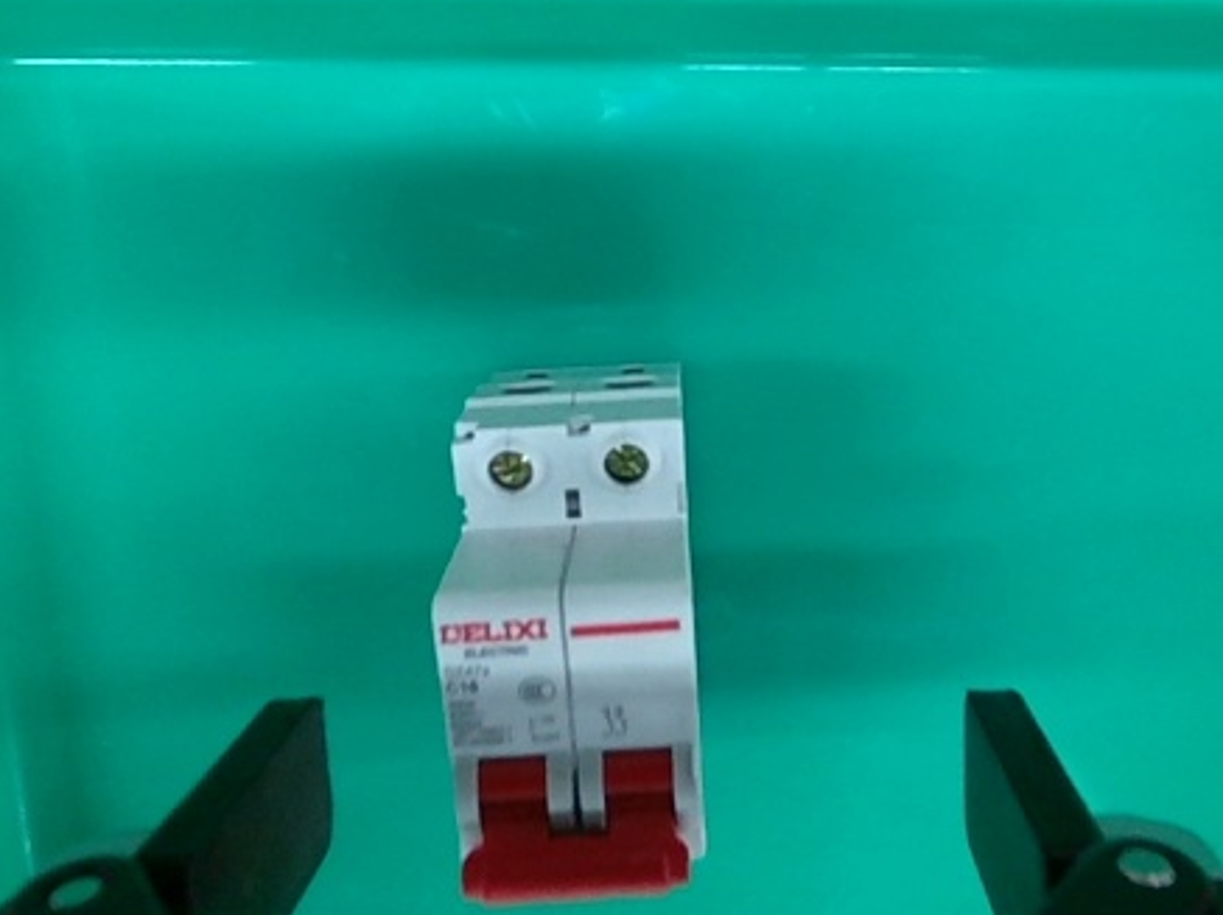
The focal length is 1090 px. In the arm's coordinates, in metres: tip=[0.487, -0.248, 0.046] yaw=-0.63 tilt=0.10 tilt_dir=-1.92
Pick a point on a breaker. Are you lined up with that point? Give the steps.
Breaker: at (575, 628)
Spot straight below the gripper: (645, 714)
Error right in the image ≈ -0.009 m
Error up in the image ≈ 0.019 m
Image right, in the arm's axes = (cos(yaw), sin(yaw)) = (cos(-0.63), sin(-0.63)) = (0.808, -0.589)
Image up, in the arm's axes = (-sin(yaw), cos(yaw)) = (0.589, 0.808)
Move = error right × image right + error up × image up = -0.009 × (0.808, -0.589) + 0.019 × (0.589, 0.808) = (0.004, 0.021) m
New position = tip + move = (0.487, -0.248) + (0.004, 0.021) = (0.491, -0.227) m
Length of the move = √(0.004² + 0.021²) = 0.021 m
Lined up (within 0.02 m)? 0.021 ≥ 0.02, so no
